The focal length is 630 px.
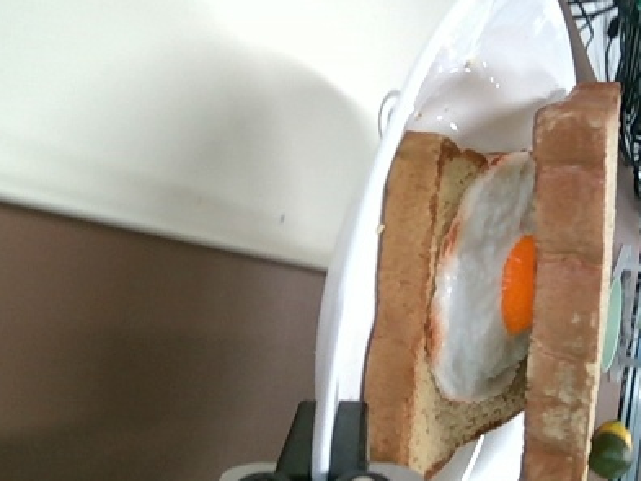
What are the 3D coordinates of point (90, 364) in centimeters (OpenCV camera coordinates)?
(-7.5, 4.0, 21.6)

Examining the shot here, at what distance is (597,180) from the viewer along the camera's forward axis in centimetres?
14.8

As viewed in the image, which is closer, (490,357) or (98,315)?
(490,357)

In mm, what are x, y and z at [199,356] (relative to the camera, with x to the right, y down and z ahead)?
(-47, 45, 257)

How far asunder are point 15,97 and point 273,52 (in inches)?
4.57

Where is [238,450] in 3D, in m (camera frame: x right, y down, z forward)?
(-0.035, 0.091, 0.285)

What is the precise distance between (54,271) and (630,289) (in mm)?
1043

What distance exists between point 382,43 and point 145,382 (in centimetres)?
21.2

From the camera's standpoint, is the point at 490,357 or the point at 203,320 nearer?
the point at 490,357

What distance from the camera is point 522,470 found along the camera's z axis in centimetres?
17.3

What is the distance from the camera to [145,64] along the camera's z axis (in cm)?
21.6

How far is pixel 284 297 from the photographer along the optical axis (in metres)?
0.30

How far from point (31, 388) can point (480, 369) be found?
0.444 feet

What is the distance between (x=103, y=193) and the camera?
0.684 ft

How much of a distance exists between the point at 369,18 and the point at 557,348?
0.733ft

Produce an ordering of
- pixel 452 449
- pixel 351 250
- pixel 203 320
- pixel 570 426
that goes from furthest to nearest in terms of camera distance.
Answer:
pixel 203 320
pixel 452 449
pixel 570 426
pixel 351 250

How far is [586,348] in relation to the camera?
0.16 metres

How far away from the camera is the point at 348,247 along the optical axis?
13.3 cm

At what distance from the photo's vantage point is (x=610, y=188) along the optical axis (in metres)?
0.16

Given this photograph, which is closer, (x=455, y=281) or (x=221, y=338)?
(x=455, y=281)

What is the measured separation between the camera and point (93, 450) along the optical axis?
22.2 centimetres

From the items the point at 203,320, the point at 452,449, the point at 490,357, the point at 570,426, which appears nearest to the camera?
the point at 570,426

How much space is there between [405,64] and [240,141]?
0.484 ft
